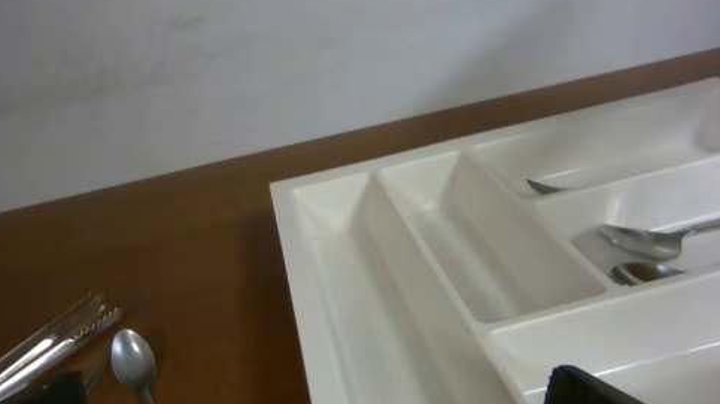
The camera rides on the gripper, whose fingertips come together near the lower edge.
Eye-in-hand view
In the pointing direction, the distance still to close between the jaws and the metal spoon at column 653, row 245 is 23.4cm.
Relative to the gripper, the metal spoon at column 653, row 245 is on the right.
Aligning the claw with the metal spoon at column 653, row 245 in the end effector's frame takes 24.2cm right and 9.5cm down.
